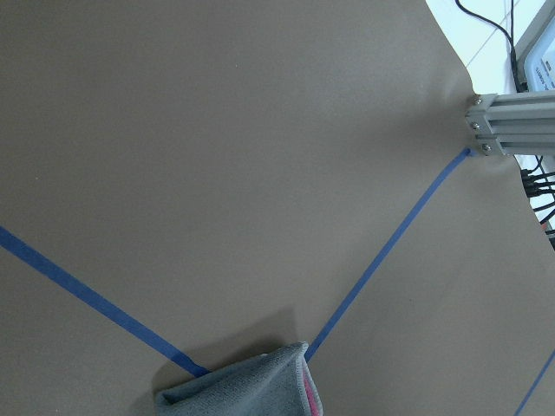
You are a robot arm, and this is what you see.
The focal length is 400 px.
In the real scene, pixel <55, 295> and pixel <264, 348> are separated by 0.183 m, point to point.
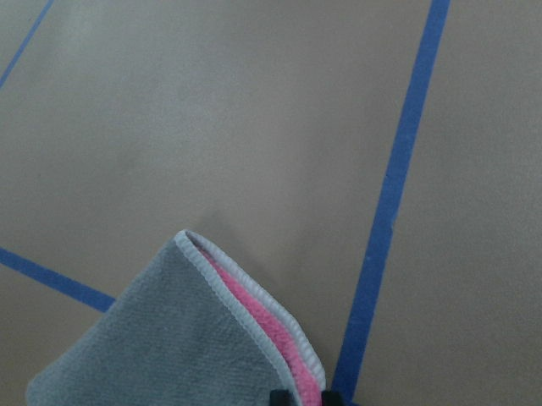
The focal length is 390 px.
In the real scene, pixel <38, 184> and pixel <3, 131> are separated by 0.094 m, point to point.
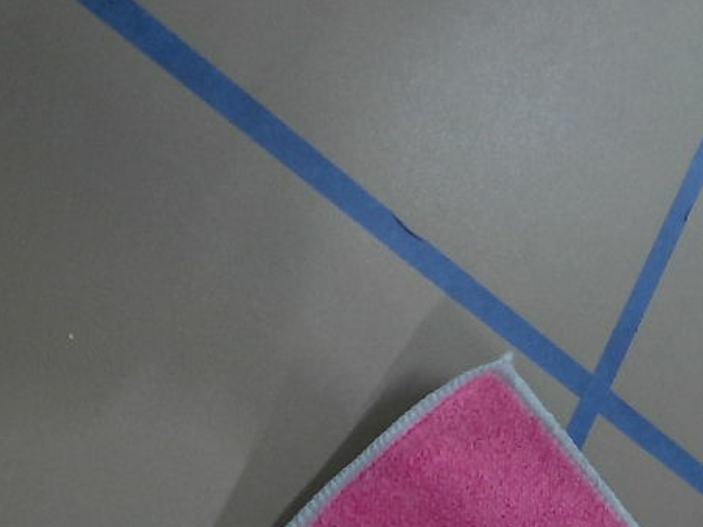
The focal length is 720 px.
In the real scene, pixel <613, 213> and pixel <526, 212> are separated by 0.040 m, point to point.
